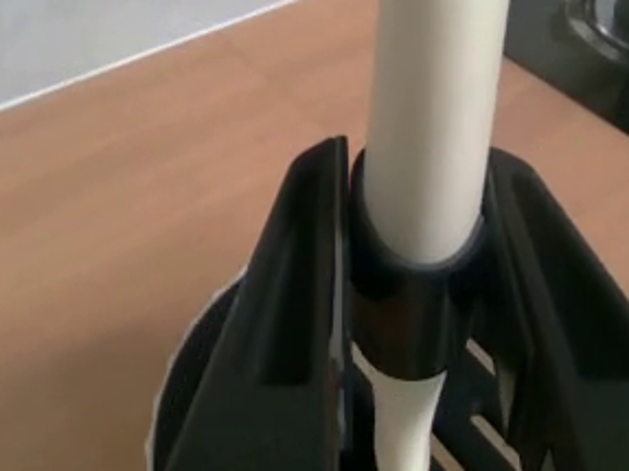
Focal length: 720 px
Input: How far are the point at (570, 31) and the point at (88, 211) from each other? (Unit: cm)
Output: 44.3
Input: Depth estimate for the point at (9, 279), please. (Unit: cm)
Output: 46.9
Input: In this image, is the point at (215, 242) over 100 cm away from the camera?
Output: No
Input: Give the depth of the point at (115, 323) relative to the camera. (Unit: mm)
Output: 442
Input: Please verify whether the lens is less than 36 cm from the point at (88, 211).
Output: No
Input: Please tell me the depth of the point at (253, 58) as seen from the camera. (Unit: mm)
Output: 647
